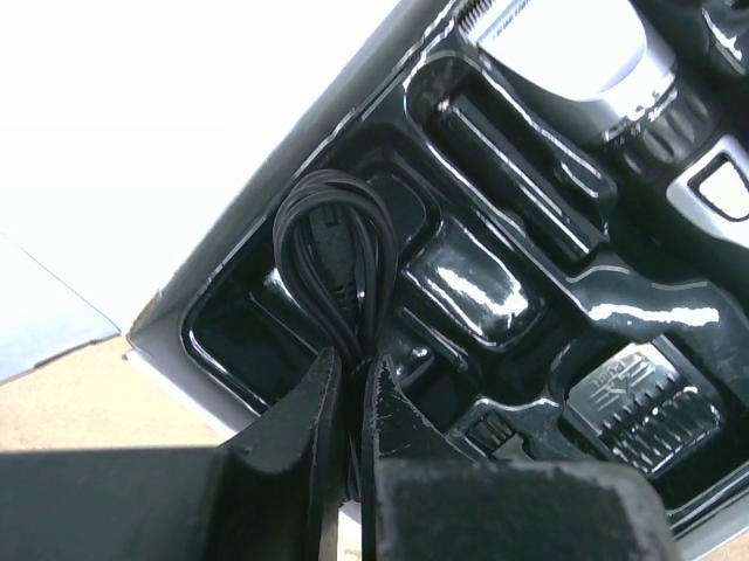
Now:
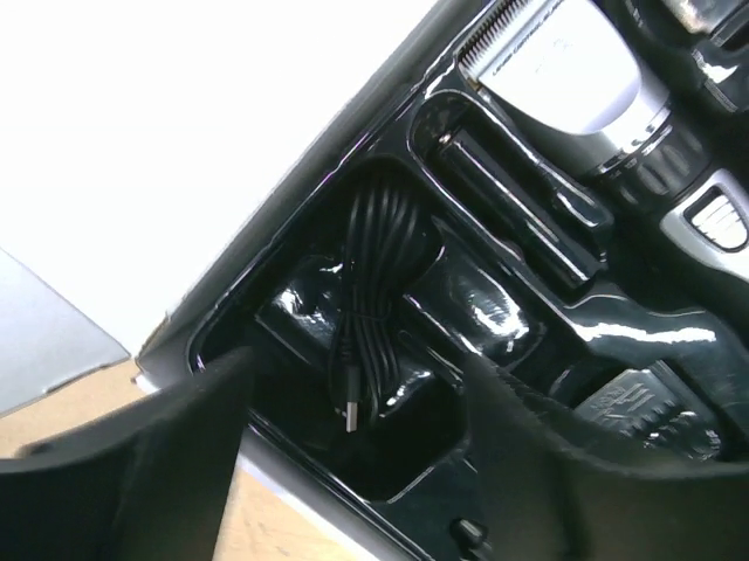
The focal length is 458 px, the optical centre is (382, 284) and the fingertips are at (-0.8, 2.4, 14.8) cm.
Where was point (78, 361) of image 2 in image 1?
[66, 337]
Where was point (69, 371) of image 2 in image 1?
[56, 346]
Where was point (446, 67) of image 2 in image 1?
[444, 29]
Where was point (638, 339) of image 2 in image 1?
[640, 313]
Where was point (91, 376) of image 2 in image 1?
[82, 351]
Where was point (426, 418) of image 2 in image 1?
[424, 397]
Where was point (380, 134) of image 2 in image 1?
[378, 99]
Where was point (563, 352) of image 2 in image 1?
[565, 326]
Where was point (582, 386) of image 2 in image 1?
[584, 360]
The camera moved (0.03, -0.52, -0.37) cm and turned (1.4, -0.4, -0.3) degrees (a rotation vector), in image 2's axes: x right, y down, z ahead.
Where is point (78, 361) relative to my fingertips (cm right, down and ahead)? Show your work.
Match in image 1: (66, 337)
Lens distortion: small
Corrected for the turn = (66, 337) rotated by (-1.4, 0.4, 0.3) degrees = (69, 346)
Shift in y = 346 - 361 = -15 px
Pixels from centre = 346 - 284 = 62 px
Depth = (focal length * move down - pixels from centre * move ahead) / shift = (458 * (-0.52) - 62 * (-0.37)) / (-15) = (-238.16 - (-22.94)) / (-15) = -215.22 / (-15) = 14.3 cm
Right of the camera = (x - centre x) * depth / focal length = (78 - 382) * 14.3 / 458 = -9.5 cm
Down from the camera = (y - centre y) * depth / focal length = (361 - 284) * 14.3 / 458 = 2.4 cm
From the fingertips = (right, down, depth) - fingertips = (-9.5, 2.4, 14.3) - (-0.8, 2.4, 14.8) = (-8.7, 0.0, -0.5) cm
Is that point where the fingertips would close? no
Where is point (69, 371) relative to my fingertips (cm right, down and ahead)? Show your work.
Match in image 1: (56, 346)
Lens distortion: small
Corrected for the turn = (56, 346) rotated by (-1.4, 0.4, 0.3) degrees = (59, 355)
Shift in y = 355 - 371 = -16 px
Pixels from centre = 355 - 284 = 71 px
Depth = (focal length * move down - pixels from centre * move ahead) / shift = (458 * (-0.52) - 71 * (-0.37)) / (-16) = (-238.16 - (-26.27)) / (-16) = -211.89 / (-16) = 13.2 cm
Right of the camera = (x - centre x) * depth / focal length = (69 - 382) * 13.2 / 458 = -9.0 cm
Down from the camera = (y - centre y) * depth / focal length = (371 - 284) * 13.2 / 458 = 2.5 cm
From the fingertips = (right, down, depth) - fingertips = (-9.0, 2.5, 13.2) - (-0.8, 2.4, 14.8) = (-8.2, 0.1, -1.6) cm
Is that point where the fingertips would close? no
